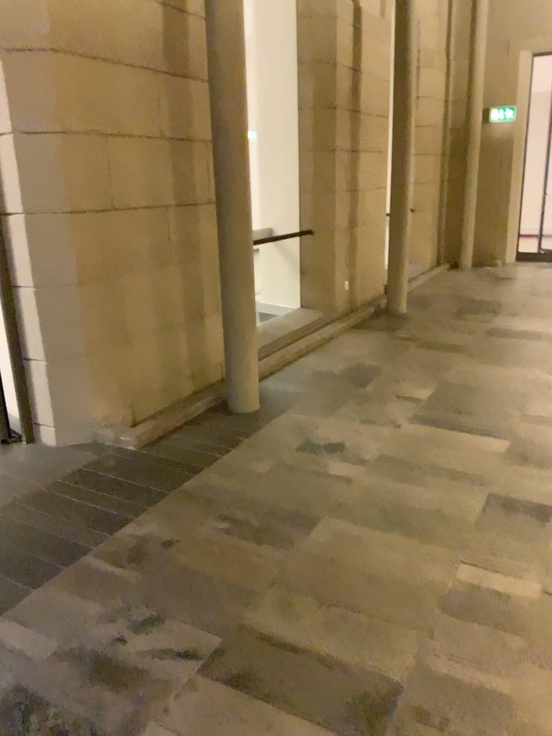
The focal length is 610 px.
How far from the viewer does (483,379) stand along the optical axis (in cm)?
450

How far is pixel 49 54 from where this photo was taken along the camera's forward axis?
3004 millimetres

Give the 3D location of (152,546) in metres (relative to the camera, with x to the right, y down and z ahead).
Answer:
(-0.51, 0.78, 2.55)

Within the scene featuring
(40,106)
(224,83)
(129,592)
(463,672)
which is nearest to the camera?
(463,672)

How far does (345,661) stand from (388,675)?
139 mm

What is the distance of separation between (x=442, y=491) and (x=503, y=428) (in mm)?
928

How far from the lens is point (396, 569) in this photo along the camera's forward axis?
2.38m

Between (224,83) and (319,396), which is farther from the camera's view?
(319,396)

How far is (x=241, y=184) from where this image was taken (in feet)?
12.0

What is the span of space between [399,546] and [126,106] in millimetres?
2789

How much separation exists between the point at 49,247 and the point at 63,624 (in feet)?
6.39

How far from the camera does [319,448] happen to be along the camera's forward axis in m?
3.45

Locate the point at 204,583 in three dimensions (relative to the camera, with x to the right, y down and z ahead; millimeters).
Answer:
(-268, 847, 2316)

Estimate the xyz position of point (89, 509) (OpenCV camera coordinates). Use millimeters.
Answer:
(-864, 693, 2846)

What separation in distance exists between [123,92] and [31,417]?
1.94 metres

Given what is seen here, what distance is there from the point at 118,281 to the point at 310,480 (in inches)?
64.5

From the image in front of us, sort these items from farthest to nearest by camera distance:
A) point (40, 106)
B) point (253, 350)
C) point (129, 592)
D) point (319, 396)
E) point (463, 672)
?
point (319, 396) → point (253, 350) → point (40, 106) → point (129, 592) → point (463, 672)

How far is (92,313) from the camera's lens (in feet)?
11.5

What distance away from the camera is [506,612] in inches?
83.7

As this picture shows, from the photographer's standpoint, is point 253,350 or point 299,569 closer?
point 299,569

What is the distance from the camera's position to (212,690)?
5.99 ft

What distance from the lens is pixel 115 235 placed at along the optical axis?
140 inches
